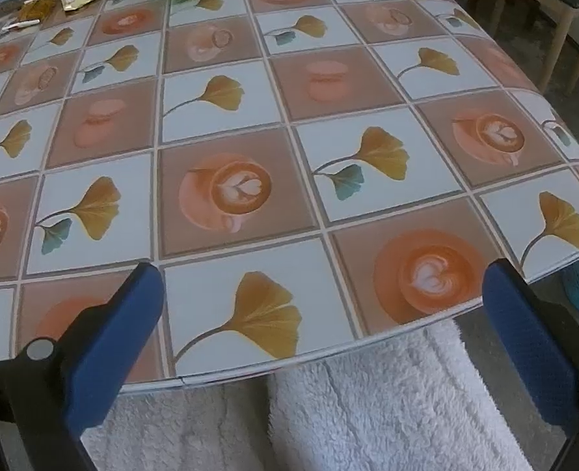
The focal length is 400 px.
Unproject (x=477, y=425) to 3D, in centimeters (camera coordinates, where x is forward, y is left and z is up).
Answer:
(23.2, -12.2, -13.8)

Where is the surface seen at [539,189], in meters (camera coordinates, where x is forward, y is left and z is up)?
(0.242, -0.176, 0.025)

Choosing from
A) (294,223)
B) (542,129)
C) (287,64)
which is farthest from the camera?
(287,64)

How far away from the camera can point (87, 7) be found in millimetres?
447

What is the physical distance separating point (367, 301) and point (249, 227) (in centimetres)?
8.3

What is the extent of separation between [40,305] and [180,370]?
102mm

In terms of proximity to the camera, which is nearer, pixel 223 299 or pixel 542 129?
pixel 223 299

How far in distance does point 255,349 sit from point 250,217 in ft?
0.275

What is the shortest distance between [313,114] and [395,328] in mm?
174

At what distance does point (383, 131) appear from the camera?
282 millimetres

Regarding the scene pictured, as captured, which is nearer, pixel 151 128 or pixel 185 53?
pixel 151 128

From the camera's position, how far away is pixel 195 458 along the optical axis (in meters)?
0.266

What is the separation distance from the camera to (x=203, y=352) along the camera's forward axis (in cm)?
19.9

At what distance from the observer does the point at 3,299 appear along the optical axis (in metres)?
0.213

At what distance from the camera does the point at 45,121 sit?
307 millimetres

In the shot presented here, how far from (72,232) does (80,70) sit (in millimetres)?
210

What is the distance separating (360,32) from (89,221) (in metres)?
0.312

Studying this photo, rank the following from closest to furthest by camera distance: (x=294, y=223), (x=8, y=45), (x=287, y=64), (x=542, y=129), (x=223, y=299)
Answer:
1. (x=223, y=299)
2. (x=294, y=223)
3. (x=542, y=129)
4. (x=287, y=64)
5. (x=8, y=45)

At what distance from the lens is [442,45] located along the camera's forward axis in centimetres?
34.9

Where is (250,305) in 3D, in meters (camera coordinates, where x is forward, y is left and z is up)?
(0.213, 0.021, -0.038)

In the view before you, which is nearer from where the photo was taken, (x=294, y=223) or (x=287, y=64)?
(x=294, y=223)

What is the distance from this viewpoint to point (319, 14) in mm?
394

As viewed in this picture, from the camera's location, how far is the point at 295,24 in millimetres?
381
